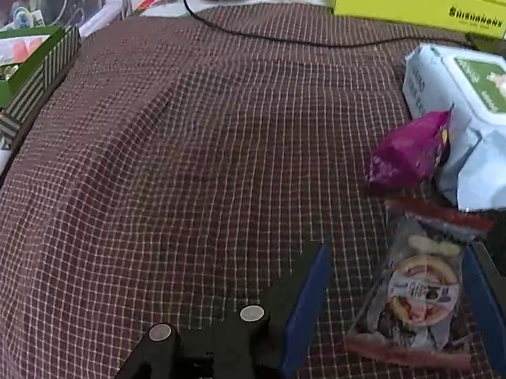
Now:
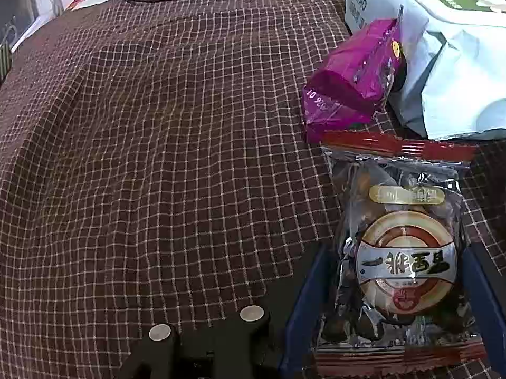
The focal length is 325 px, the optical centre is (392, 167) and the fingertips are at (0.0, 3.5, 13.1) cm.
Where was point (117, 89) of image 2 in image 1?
[204, 113]
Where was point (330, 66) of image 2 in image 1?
[395, 143]
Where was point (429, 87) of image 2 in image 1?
[464, 169]
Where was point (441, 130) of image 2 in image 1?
[468, 203]
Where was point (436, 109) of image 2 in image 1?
[467, 186]
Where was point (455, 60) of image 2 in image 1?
[486, 151]
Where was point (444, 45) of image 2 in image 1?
[480, 140]
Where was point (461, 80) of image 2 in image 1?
[489, 166]
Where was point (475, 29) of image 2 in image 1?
[504, 129]
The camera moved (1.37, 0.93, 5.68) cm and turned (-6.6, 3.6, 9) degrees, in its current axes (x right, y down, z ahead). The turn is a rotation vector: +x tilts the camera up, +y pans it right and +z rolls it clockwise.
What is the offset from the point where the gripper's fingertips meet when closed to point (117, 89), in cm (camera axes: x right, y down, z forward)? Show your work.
In image 1: (204, 113)
Lens distortion: too large to triangulate
Depth ≈ 15.5 cm
Right of the camera ≈ -18.4 cm
Down from the camera ≈ -5.2 cm
Offset = (right, down, depth) - fingertips = (-18.4, -5.2, 15.5) - (0.0, 3.5, 13.1) = (-18.4, -8.7, 2.4) cm
Would closing now pinch that exact spot? no
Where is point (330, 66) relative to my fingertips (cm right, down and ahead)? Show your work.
In image 1: (395, 143)
Lens distortion: too large to triangulate
Depth ≈ 13.6 cm
Right of the camera ≈ -2.7 cm
Down from the camera ≈ -4.5 cm
Offset = (right, down, depth) - fingertips = (-2.7, -4.5, 13.6) - (0.0, 3.5, 13.1) = (-2.7, -8.0, 0.5) cm
Would closing now pinch that exact spot? no
